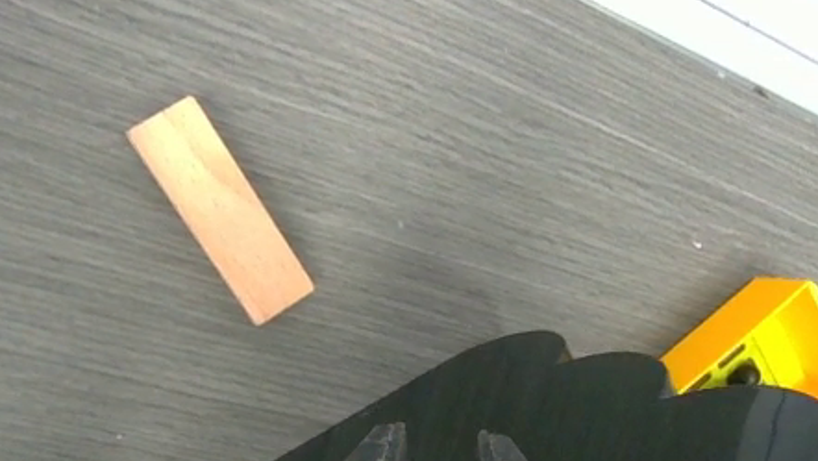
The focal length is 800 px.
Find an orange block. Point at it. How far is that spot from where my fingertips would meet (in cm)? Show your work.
Where the fingertips would meet: pixel (438, 445), depth ≈ 14.9 cm
Orange block: pixel (176, 141), depth ≈ 25.8 cm
Forward = object depth - fingertip depth = 25.8 - 14.9 = 10.9 cm
Right of the fingertips ≈ -8.6 cm
Down from the fingertips ≈ -8.5 cm
Total distance = sqrt(forward^2 + right^2 + down^2) = sqrt(10.9^2 + (-8.6)^2 + (-8.5)^2) = 16.3 cm
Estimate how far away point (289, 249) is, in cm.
27.4
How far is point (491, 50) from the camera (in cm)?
30.4
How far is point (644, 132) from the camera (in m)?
0.331
